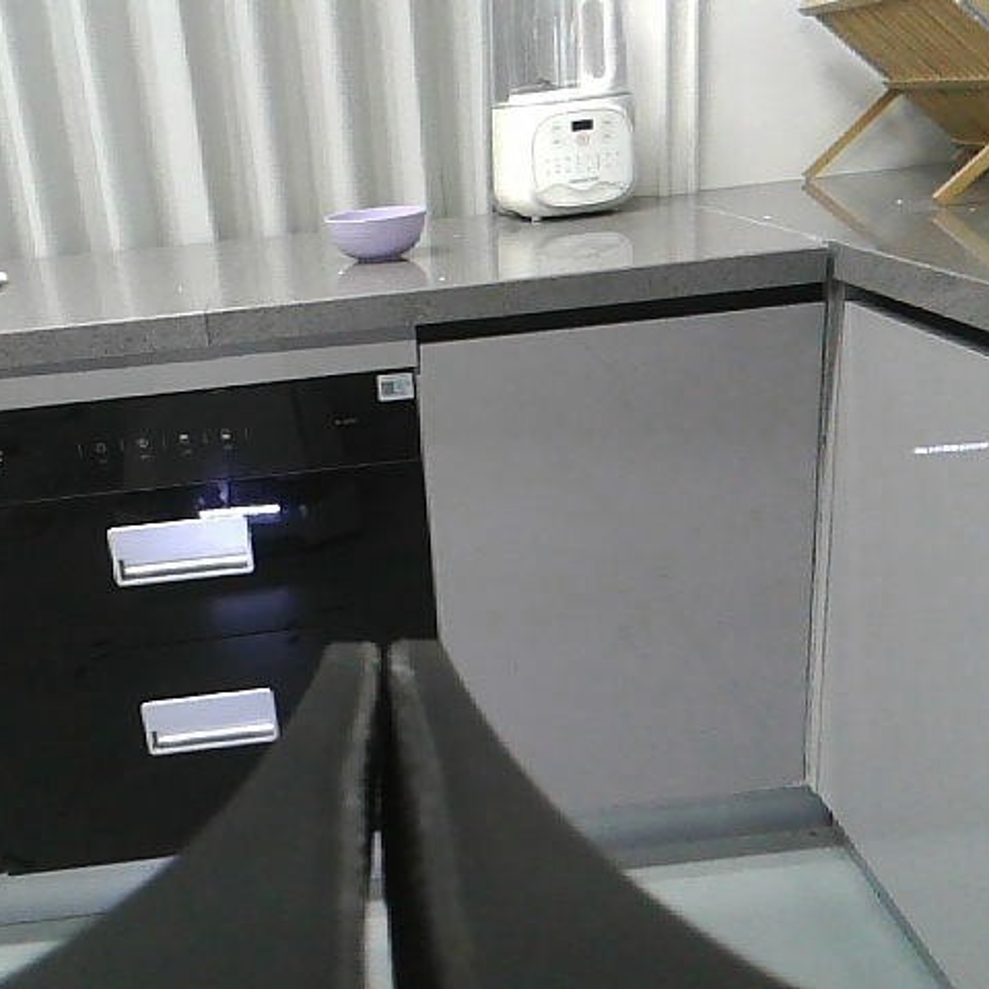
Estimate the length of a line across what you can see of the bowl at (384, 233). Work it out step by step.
Real size: about 11.3 cm
Edge pixels: (330, 233), (419, 233)
Size in the image = 419 - 330 = 89 px
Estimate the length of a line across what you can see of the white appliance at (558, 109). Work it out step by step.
Real size: about 20.1 cm
Edge pixels: (492, 110), (630, 108)
Size in the image = sqrt((630 - 492)^2 + (110 - 108)^2) = 138 px
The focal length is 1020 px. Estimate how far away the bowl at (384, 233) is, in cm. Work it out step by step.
Distance from the camera = focal length * real size / size in the image = 1020 * 11.3 / 89 = 129.5 cm
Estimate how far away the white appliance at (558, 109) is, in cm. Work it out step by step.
Distance from the camera = focal length * real size / size in the image = 1020 * 20.1 / 138 = 148.6 cm
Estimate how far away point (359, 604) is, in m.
1.226
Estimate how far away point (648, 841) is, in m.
1.427
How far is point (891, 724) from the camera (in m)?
1.127
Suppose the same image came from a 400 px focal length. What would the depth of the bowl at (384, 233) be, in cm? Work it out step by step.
Distance from the camera = focal length * real size / size in the image = 400 * 11.3 / 89 = 50.8 cm
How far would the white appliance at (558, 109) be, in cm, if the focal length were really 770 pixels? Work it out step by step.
Distance from the camera = focal length * real size / size in the image = 770 * 20.1 / 138 = 112.2 cm
